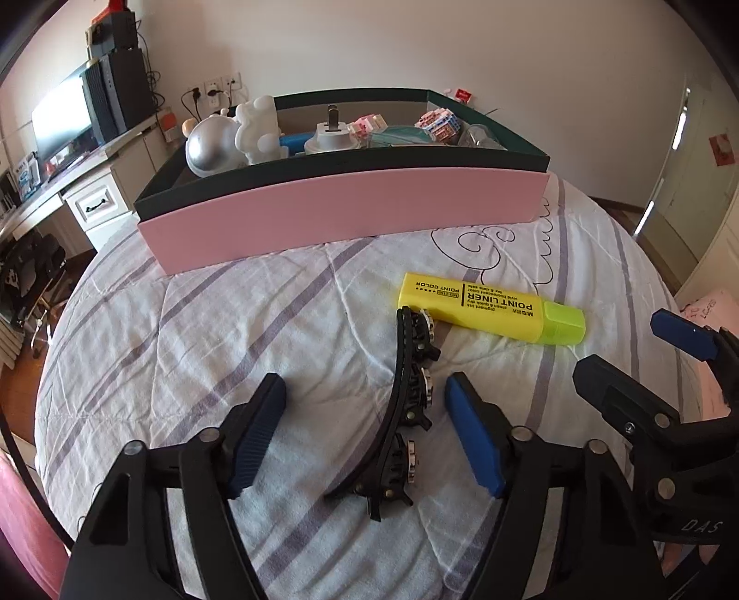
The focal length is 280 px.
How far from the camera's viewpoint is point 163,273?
161 mm

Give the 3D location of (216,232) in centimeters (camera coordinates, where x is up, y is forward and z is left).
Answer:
(4.2, 14.9, 8.6)

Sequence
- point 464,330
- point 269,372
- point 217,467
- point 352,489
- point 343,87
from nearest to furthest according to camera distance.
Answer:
point 217,467
point 352,489
point 269,372
point 464,330
point 343,87

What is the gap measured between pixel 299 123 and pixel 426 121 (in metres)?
0.156

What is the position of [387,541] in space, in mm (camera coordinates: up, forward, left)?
(-85, 75, -9)

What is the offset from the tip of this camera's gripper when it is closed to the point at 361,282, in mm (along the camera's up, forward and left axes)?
(46, 22, 1)

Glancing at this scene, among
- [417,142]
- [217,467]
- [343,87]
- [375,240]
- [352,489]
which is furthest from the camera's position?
[343,87]

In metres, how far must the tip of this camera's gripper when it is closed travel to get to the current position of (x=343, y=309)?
0.035

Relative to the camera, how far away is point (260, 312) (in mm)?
140

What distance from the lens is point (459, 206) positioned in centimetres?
17.2

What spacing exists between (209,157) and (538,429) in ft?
0.775

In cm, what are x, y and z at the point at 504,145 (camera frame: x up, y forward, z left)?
(13.7, 19.6, -12.2)

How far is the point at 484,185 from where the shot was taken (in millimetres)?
162

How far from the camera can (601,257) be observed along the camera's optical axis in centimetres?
16.7

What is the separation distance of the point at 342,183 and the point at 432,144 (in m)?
0.108

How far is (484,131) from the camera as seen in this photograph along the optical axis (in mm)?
217

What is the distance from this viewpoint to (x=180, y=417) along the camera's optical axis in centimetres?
10.2

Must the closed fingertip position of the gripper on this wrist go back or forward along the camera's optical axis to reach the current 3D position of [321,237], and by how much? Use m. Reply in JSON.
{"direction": "forward", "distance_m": 0.040}

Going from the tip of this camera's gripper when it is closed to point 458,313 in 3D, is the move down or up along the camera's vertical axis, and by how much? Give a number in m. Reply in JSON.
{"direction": "up", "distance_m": 0.030}

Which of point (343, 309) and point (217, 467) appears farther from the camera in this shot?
point (343, 309)

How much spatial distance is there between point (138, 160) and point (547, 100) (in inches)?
79.89

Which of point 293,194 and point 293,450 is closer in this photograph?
point 293,450

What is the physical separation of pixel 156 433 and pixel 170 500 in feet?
0.107

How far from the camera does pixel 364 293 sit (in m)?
0.148

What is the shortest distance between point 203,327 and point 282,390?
0.061 meters

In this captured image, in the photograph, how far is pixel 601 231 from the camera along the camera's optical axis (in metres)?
0.190
